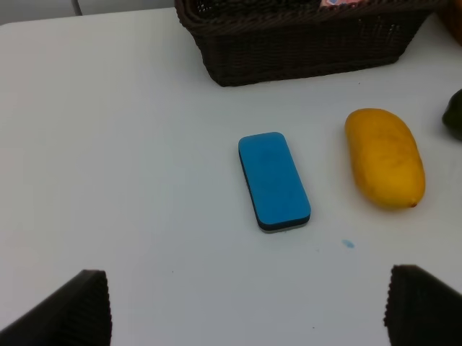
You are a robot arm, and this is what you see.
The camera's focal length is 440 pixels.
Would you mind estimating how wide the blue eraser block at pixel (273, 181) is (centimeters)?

Maybe 5.0 centimeters.

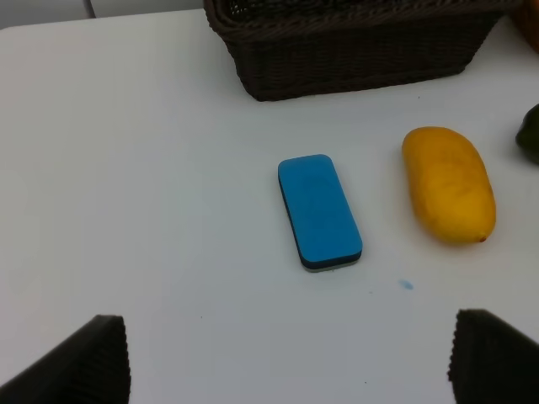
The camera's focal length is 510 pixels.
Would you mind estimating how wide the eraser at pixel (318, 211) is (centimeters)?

Maybe 5.0 centimeters.

